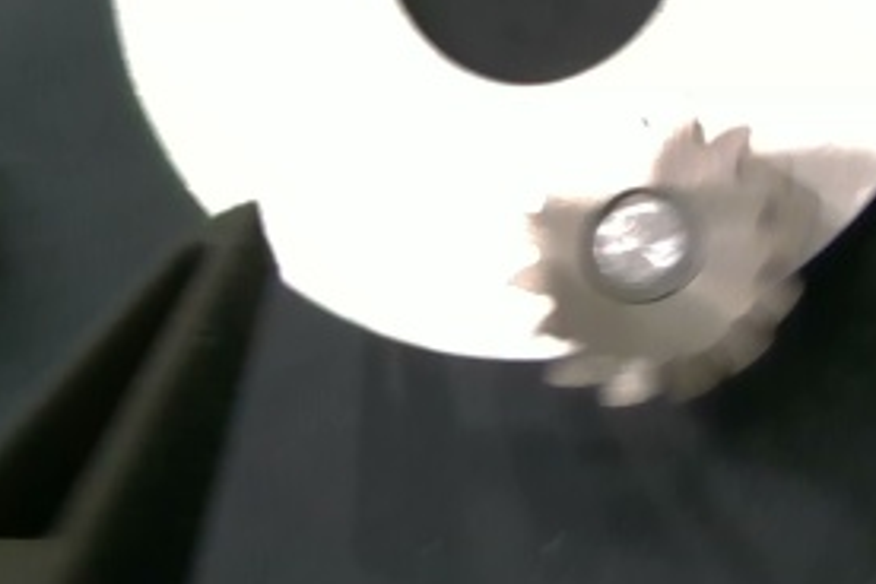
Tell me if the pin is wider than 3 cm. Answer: no
